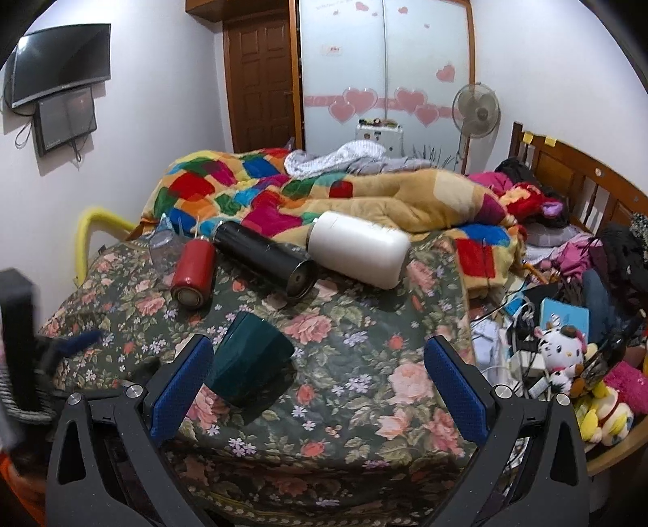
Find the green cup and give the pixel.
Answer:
(249, 365)

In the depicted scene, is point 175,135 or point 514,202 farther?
point 175,135

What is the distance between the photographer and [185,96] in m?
1.665

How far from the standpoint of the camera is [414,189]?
0.651 m

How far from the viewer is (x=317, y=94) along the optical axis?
1747 millimetres

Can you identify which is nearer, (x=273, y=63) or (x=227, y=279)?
(x=227, y=279)

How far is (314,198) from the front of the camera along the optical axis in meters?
0.812

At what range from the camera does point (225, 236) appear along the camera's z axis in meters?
0.389

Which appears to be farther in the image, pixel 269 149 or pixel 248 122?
pixel 248 122

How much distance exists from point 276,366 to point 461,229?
23.59 inches

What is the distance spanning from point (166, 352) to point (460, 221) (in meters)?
0.748

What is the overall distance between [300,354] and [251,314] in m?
0.087

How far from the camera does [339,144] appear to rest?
200.2 centimetres

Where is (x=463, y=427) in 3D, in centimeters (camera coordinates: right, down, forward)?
(5.6, 6.1, 6.9)

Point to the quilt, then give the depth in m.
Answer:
[365, 199], 0.713 m

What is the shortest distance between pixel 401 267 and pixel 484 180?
1189 millimetres

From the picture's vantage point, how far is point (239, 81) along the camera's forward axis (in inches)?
84.33

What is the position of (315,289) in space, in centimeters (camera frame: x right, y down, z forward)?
(0.0, 3.1, 36.5)

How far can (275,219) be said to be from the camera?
69.8cm
